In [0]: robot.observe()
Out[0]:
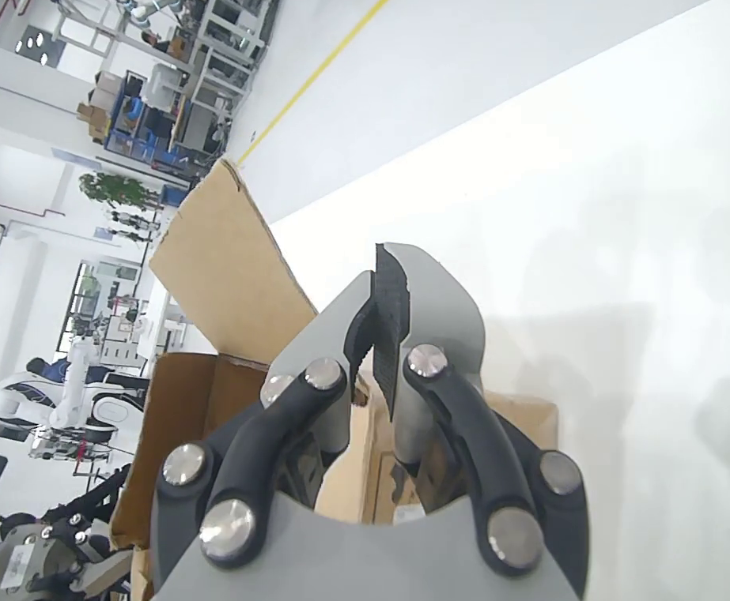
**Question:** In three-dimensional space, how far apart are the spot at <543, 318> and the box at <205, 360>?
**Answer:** About 1 foot, straight-line.

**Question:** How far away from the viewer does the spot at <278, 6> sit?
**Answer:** It's about 14 feet away.

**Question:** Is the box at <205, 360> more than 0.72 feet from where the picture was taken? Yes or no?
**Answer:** yes

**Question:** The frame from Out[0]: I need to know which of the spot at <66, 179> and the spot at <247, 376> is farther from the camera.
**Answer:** The spot at <66, 179> is deeper.

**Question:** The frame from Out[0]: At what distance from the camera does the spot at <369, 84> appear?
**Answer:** About 7 feet from the camera.

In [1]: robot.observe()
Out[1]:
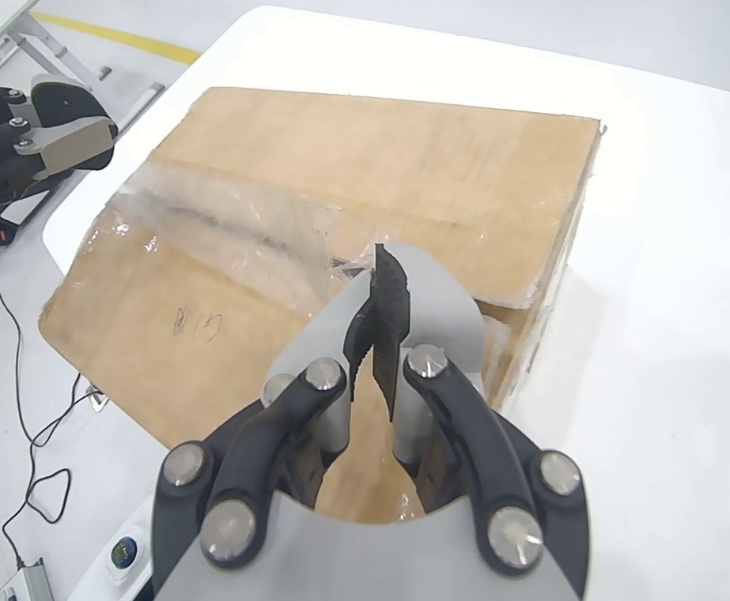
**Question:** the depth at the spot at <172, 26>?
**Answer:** Estimated at 7 feet.

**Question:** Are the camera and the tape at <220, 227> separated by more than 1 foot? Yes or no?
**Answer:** no

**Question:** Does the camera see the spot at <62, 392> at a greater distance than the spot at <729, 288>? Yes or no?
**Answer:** yes

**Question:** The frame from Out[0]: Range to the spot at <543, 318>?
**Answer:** The depth is 1 foot.

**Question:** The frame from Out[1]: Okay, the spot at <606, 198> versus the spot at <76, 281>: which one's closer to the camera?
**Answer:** The spot at <76, 281>.

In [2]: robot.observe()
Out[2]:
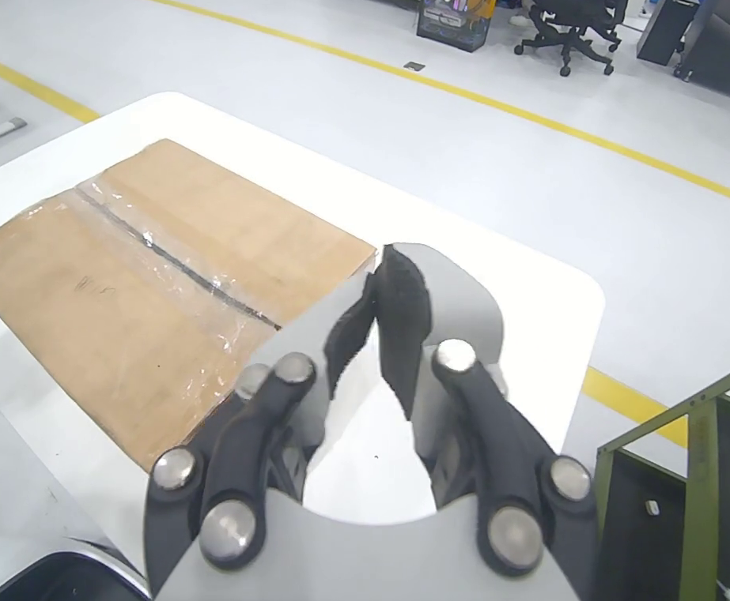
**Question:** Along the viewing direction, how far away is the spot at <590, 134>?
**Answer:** About 6 feet from the camera.

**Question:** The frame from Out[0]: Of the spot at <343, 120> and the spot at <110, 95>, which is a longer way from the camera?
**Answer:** The spot at <110, 95>, it's more distant.

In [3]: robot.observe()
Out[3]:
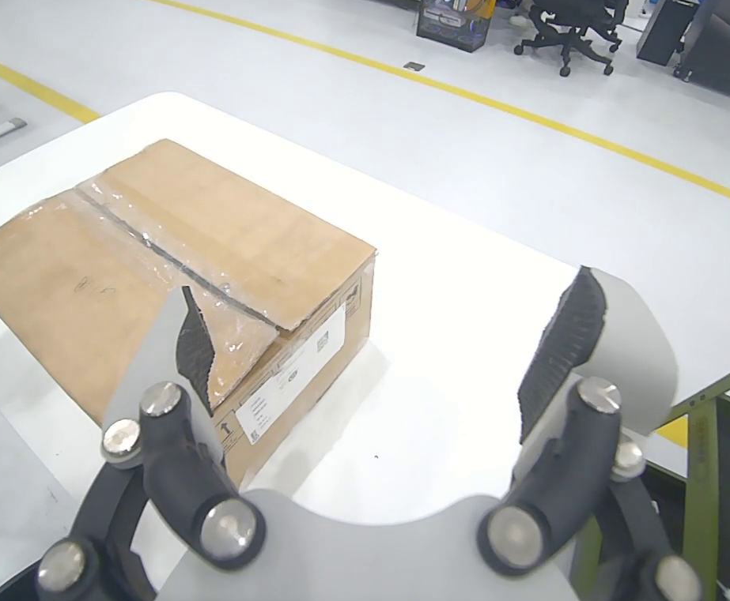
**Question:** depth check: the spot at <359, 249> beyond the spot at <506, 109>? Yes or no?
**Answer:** no

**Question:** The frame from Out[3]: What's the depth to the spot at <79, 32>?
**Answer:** That's 8 feet.

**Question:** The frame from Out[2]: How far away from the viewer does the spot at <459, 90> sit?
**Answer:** The camera is 7 feet from the spot at <459, 90>.

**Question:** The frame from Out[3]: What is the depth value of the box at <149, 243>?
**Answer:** Its depth is about 1 foot.

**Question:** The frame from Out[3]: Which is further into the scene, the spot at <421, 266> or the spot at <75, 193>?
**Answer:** Farther: the spot at <421, 266>

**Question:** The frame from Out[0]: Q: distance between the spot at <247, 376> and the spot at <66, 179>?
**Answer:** I'd say 24 feet.

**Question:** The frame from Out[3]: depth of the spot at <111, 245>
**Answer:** 1 foot, roughly.

